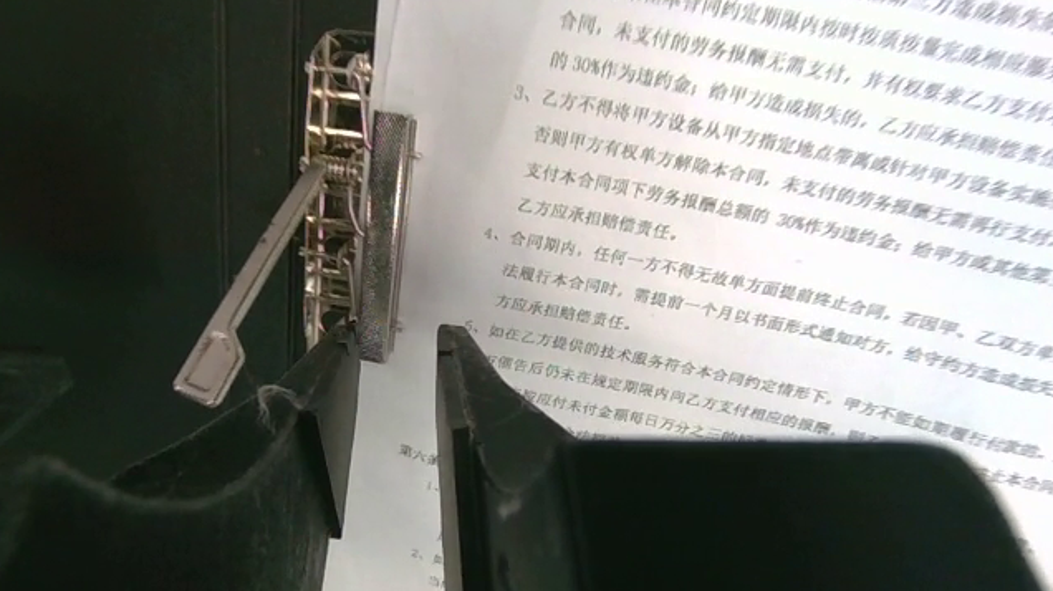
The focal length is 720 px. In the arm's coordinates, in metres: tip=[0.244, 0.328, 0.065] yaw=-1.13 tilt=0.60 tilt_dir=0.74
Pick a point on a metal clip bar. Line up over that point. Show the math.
Metal clip bar: pixel (211, 366)
Spot straight below the gripper: (429, 276)
Gap right in the picture ≈ -0.034 m
Gap up in the picture ≈ -0.002 m
Picture right, in the arm's axes = (cos(yaw), sin(yaw)) = (cos(-1.13), sin(-1.13)) = (0.427, -0.904)
Picture up, in the arm's axes = (-sin(yaw), cos(yaw)) = (0.904, 0.427)
Move = gap right × picture right + gap up × picture up = -0.034 × (0.427, -0.904) + (-0.002) × (0.904, 0.427) = (-0.016, 0.030) m
Goal = tip + move = (0.244, 0.328) + (-0.016, 0.030) = (0.228, 0.358) m
Distance to move = √((-0.016)² + 0.030²) = 0.034 m
Lined up to begin with (within 0.02 m)? 0.034 ≥ 0.02, so no
